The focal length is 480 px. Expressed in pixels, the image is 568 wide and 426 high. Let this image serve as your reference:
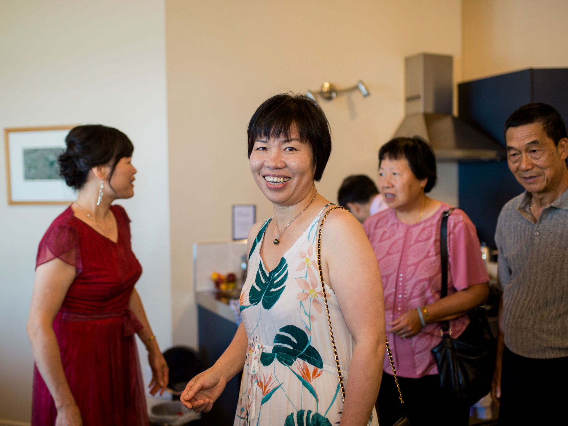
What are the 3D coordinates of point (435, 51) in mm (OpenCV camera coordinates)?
(1197, -1275, 3770)

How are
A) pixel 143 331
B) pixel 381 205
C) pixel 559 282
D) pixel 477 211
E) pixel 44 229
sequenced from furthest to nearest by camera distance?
pixel 477 211 → pixel 44 229 → pixel 381 205 → pixel 143 331 → pixel 559 282

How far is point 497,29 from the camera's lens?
12.5 feet

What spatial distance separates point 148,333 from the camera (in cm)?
208

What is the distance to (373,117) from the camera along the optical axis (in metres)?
3.55

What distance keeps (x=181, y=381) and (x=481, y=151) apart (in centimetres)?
247

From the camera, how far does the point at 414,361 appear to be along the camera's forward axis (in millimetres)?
1810

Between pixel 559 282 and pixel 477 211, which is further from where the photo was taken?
pixel 477 211

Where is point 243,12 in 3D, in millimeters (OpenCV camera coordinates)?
(-262, -1300, 3126)

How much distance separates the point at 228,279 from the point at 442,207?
5.27 feet

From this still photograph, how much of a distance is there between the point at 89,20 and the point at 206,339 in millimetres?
2110

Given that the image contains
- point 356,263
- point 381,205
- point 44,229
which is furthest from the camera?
point 44,229

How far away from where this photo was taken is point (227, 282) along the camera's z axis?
309cm

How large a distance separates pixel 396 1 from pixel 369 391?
329cm

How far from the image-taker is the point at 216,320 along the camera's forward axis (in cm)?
280

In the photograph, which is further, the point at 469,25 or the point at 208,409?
the point at 469,25

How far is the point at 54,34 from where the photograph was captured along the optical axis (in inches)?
121

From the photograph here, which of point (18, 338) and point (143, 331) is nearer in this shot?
point (143, 331)

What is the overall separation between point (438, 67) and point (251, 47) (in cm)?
147

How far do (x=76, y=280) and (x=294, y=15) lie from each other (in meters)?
2.36

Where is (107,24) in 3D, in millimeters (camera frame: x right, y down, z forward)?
(-1092, -1171, 3011)

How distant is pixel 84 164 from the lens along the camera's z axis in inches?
73.4

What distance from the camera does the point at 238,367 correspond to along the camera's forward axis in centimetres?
137
